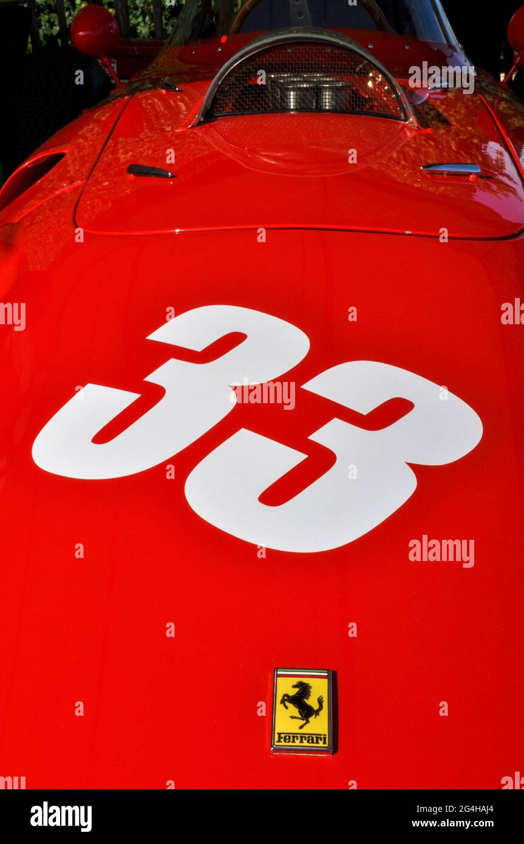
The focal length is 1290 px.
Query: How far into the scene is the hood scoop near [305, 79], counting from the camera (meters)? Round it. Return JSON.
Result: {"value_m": 2.5}
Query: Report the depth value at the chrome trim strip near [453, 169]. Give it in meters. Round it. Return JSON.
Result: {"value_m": 2.2}
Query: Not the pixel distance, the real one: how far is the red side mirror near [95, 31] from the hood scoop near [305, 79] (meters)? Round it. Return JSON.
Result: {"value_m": 0.8}
